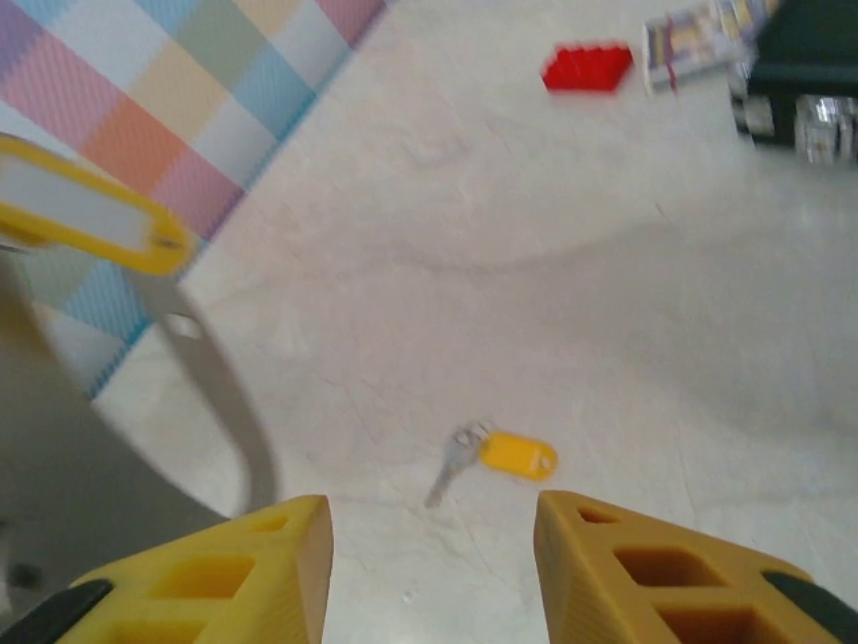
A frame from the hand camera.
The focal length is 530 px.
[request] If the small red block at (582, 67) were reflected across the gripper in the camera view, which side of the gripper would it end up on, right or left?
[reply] left
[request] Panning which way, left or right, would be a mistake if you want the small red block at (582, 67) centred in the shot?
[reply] left
